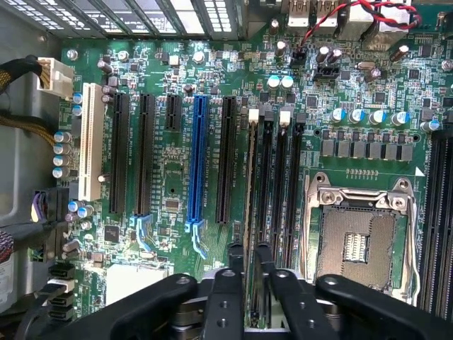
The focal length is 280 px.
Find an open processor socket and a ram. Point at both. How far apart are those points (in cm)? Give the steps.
Open processor socket: pixel (357, 241), depth ≈ 19.4 cm
Ram: pixel (249, 184), depth ≈ 19.9 cm
Difference in the image plane ≈ 8.5 cm
Depth difference = 19.9 - 19.4 = 0.5 cm
Total distance = sqrt(difference in the image plane^2 + depth difference^2) = sqrt(8.5^2 + 0.5^2) = 8.5 cm
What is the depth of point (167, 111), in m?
0.199
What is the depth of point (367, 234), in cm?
19.3
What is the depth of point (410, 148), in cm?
18.4
